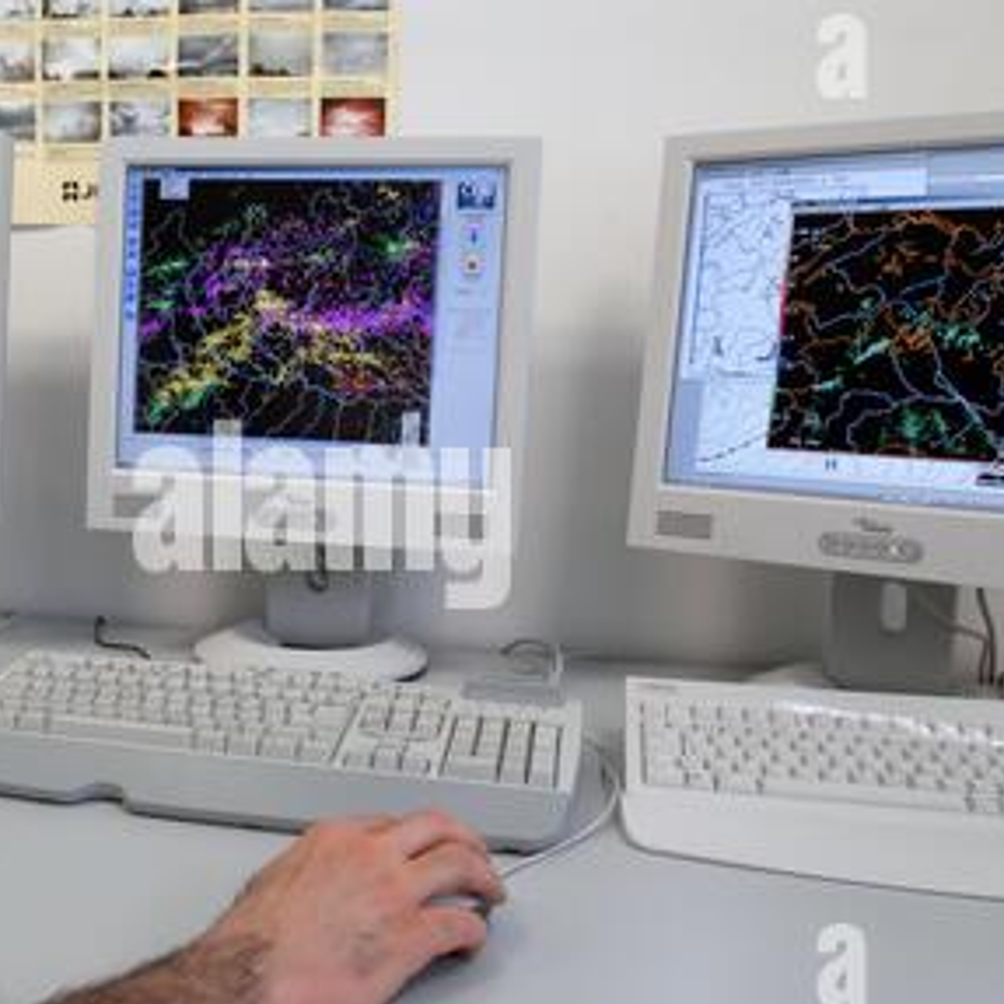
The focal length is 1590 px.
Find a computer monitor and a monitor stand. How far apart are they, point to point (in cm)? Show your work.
Computer monitor: pixel (316, 365), depth ≈ 133.7 cm
Monitor stand: pixel (316, 631), depth ≈ 140.1 cm
Gap in the image plane ≈ 22.7 cm
Depth gap = 140.1 - 133.7 = 6.4 cm
Straight-line distance = √(gap in the image plane² + depth gap²) = √(22.7² + 6.4²) = 23.6 cm
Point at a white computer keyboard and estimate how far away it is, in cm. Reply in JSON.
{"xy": [260, 750], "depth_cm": 109.1}
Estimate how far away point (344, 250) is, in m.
1.327
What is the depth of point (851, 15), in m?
1.362
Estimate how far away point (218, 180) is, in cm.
134.2
